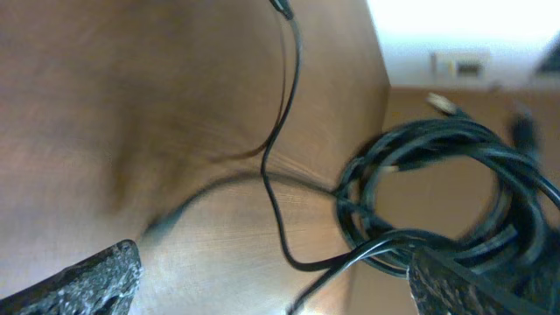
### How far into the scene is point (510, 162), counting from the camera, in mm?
168 mm or so.

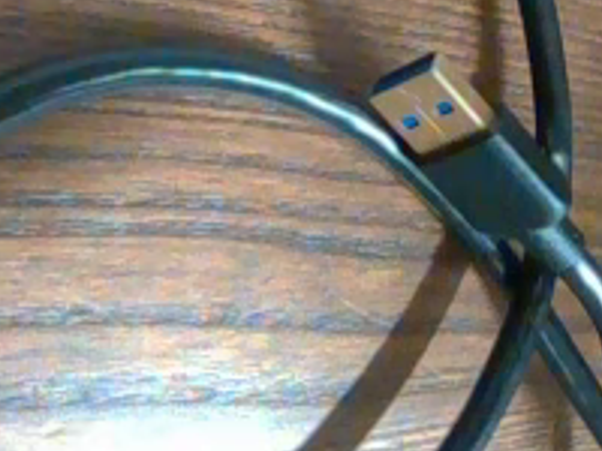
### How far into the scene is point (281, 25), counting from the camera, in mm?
136 mm or so.

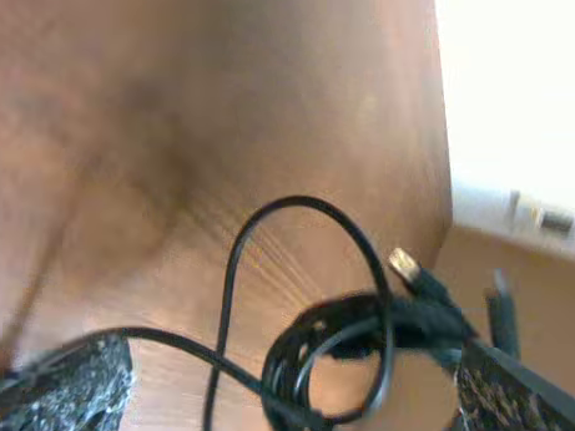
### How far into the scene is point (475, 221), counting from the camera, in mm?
1004 mm or so.

